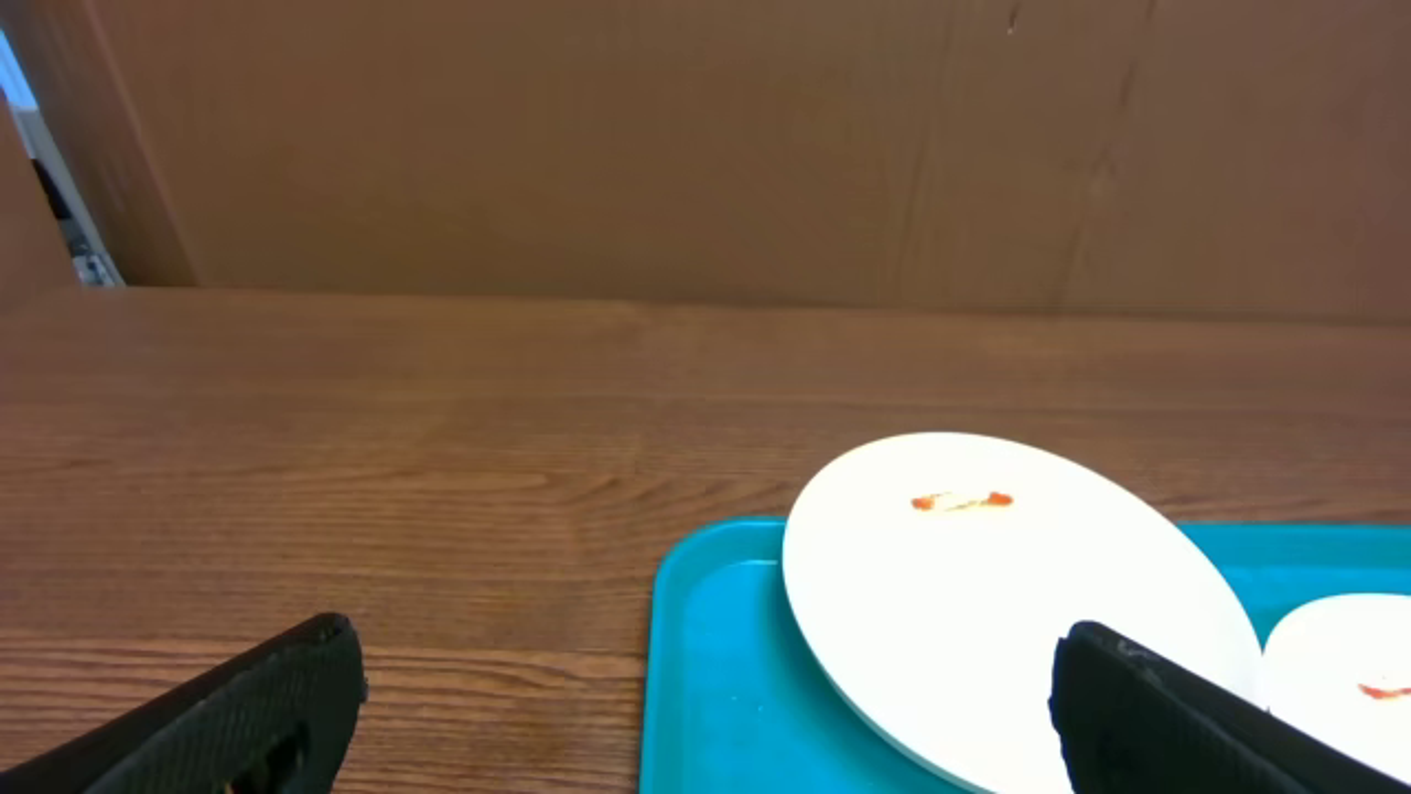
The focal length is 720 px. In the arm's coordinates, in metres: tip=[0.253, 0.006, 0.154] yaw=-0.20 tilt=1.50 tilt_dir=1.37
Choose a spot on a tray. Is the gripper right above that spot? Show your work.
Tray: pixel (752, 728)
Spot straight below the gripper: below the picture
Offset right in the picture ≈ 0.025 m
Offset up in the picture ≈ 0.103 m
Picture right, in the arm's axes = (cos(yaw), sin(yaw)) = (cos(-0.20), sin(-0.20)) = (0.980, -0.199)
Picture up, in the arm's axes = (-sin(yaw), cos(yaw)) = (0.199, 0.980)
Move = offset right × picture right + offset up × picture up = 0.025 × (0.980, -0.199) + 0.103 × (0.199, 0.980) = (0.045, 0.096) m
New position = tip + move = (0.253, 0.006) + (0.045, 0.096) = (0.298, 0.102) m
Distance to move = √(0.045² + 0.096²) = 0.106 m
Lined up (within 0.02 m)? 0.106 ≥ 0.02, so no
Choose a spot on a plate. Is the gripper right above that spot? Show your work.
Plate: pixel (938, 594)
Spot straight below the gripper: below the picture
Offset right in the picture ≈ 0.111 m
Offset up in the picture ≈ 0.167 m
Picture right, in the arm's axes = (cos(yaw), sin(yaw)) = (cos(-0.20), sin(-0.20)) = (0.980, -0.199)
Picture up, in the arm's axes = (-sin(yaw), cos(yaw)) = (0.199, 0.980)
Move = offset right × picture right + offset up × picture up = 0.111 × (0.980, -0.199) + 0.167 × (0.199, 0.980) = (0.142, 0.142) m
New position = tip + move = (0.253, 0.006) + (0.142, 0.142) = (0.395, 0.148) m
Distance to move = √(0.142² + 0.142²) = 0.201 m
Lined up (within 0.02 m)? 0.201 ≥ 0.02, so no
